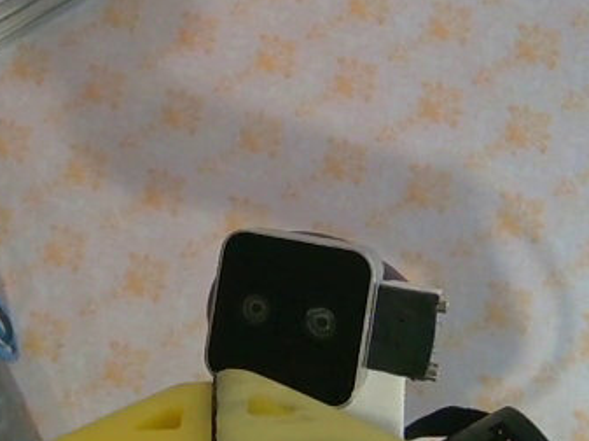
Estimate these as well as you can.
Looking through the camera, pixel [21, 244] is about 0.736 m away.
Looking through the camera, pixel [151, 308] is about 0.727 m away.
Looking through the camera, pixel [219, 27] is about 0.770 m away.
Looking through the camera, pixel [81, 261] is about 0.733 m away.
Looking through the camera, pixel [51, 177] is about 0.746 m away.
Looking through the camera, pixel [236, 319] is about 0.190 m away.
